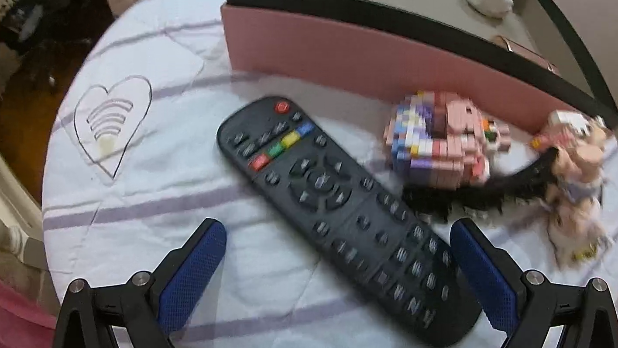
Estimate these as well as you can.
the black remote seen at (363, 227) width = 3.7 centimeters.
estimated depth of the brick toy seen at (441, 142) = 11.2 centimeters.
